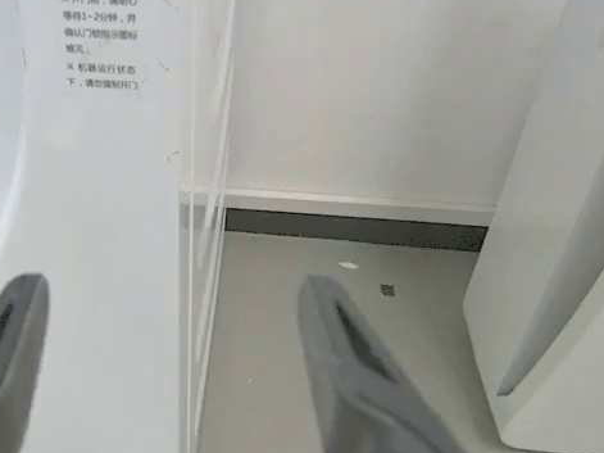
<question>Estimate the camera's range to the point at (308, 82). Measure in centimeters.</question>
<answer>81.8</answer>
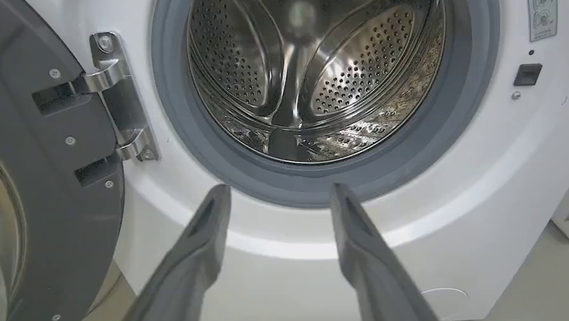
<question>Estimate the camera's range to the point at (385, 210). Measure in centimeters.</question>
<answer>41.4</answer>
